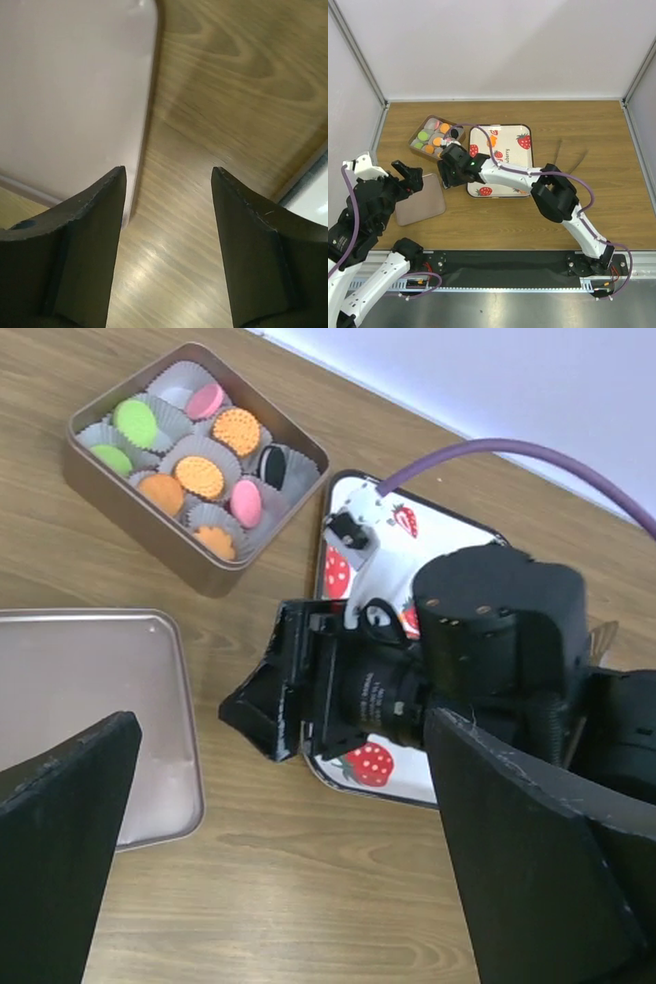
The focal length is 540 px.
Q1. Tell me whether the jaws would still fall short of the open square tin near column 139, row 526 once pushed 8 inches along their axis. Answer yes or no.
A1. Yes

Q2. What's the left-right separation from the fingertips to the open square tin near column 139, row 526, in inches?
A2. Left 4.8 inches

